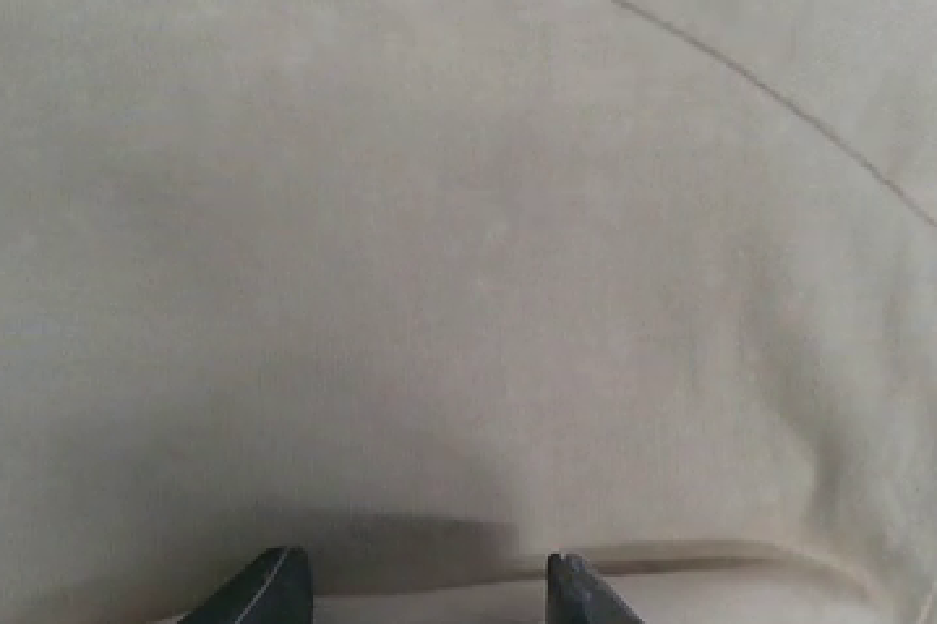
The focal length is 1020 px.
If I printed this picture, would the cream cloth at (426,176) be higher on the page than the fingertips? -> yes
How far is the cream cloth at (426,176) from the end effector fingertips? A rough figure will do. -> 6 centimetres
